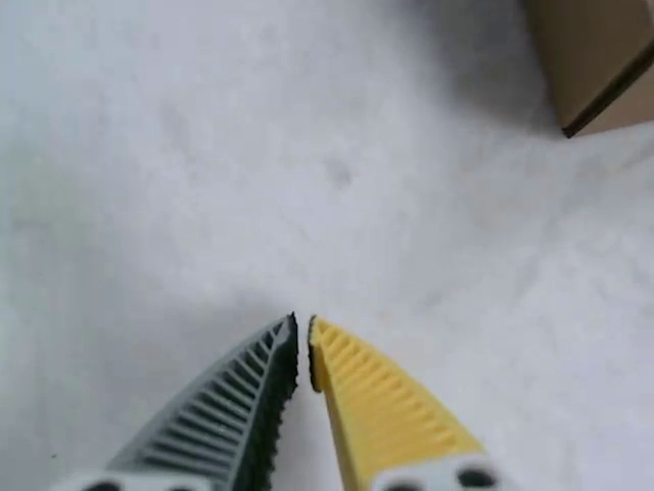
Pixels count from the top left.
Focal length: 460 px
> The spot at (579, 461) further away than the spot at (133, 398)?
no
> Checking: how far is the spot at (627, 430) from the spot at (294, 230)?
130 millimeters
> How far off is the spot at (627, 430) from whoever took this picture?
148 millimeters
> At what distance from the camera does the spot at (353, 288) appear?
168 millimeters
